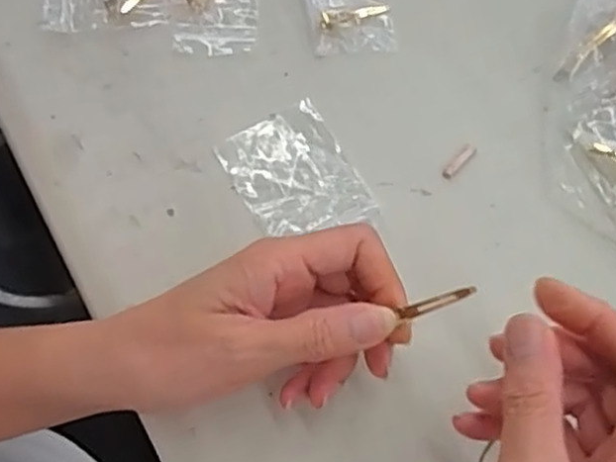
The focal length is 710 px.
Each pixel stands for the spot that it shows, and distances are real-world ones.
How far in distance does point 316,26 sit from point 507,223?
0.532 feet

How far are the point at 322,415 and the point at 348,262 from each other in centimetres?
8.5

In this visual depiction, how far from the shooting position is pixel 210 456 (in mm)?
329

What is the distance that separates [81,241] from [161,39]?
13.3 centimetres

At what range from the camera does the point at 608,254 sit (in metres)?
0.360

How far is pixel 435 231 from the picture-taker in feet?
1.212

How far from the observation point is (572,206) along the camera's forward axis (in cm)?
37.2

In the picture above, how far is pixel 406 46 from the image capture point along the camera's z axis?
41.9 centimetres

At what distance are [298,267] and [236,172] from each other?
11.3 cm

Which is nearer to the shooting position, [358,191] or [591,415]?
[591,415]

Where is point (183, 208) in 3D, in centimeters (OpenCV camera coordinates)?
(-6.6, -1.2, 38.1)

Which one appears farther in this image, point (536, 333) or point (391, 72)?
point (391, 72)

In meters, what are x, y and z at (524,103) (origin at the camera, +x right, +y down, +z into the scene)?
(0.124, -0.073, 0.397)

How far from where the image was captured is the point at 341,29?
0.416 meters

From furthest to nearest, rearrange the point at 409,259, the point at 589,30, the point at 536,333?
the point at 589,30, the point at 409,259, the point at 536,333

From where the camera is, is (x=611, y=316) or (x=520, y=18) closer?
(x=611, y=316)

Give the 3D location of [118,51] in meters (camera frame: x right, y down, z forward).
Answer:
(-0.113, -0.107, 0.425)

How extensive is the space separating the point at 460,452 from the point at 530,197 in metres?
0.141

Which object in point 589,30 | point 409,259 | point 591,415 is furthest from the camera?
point 589,30

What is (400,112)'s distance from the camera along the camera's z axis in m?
0.399

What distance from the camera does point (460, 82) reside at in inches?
15.96

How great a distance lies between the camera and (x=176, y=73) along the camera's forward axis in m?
0.418

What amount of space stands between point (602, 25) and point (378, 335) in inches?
9.57
